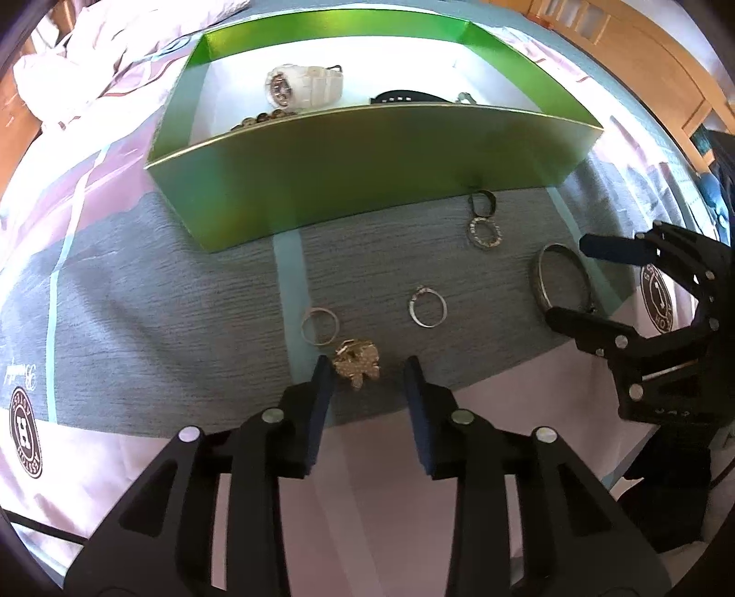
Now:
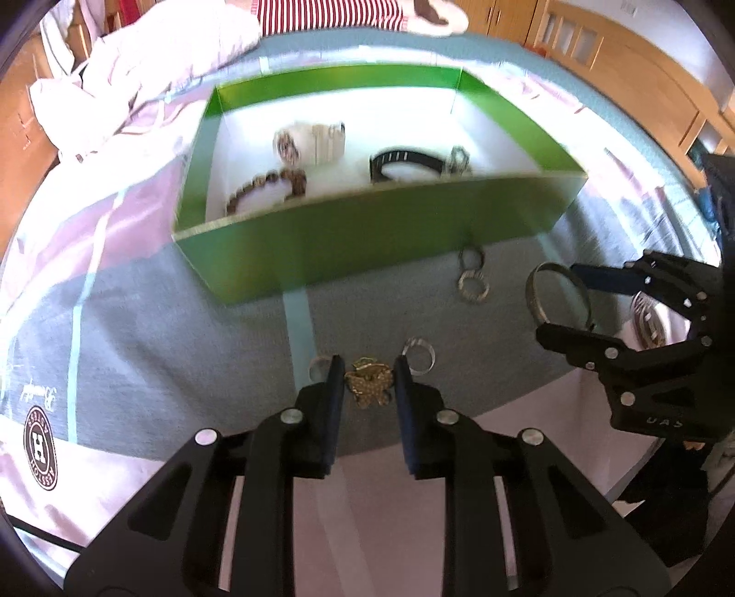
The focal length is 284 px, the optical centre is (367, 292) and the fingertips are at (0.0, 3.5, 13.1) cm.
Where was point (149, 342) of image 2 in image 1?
[124, 300]
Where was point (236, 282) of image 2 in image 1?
[221, 226]
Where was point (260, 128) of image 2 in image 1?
[250, 75]
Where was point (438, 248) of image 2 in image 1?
[446, 191]
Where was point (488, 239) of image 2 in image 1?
[498, 186]
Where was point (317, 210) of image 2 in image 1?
[311, 130]
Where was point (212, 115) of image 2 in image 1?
[199, 62]
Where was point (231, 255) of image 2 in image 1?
[215, 190]
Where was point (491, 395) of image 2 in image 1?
[501, 355]
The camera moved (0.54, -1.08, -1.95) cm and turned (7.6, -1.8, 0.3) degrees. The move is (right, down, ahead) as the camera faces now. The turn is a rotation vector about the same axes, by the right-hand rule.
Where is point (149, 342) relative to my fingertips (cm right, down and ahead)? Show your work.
Match in image 1: (124, 300)
Lens distortion: too large to triangulate
Estimated depth ≈ 14.8 cm
Right of the camera ≈ -14.8 cm
Down from the camera ≈ 3.4 cm
Offset = (right, down, depth) - fingertips = (-14.8, 3.4, 14.8) - (0.0, 3.5, 13.1) = (-14.8, -0.1, 1.7) cm
Would the fingertips close on that exact spot? no
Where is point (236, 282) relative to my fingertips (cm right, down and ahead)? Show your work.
Match in image 1: (221, 226)
Lens distortion: too large to triangulate
Estimated depth ≈ 14.7 cm
Right of the camera ≈ -7.3 cm
Down from the camera ≈ -0.6 cm
Offset = (right, down, depth) - fingertips = (-7.3, -0.6, 14.7) - (0.0, 3.5, 13.1) = (-7.3, -4.1, 1.6) cm
Would the fingertips close on that exact spot? no
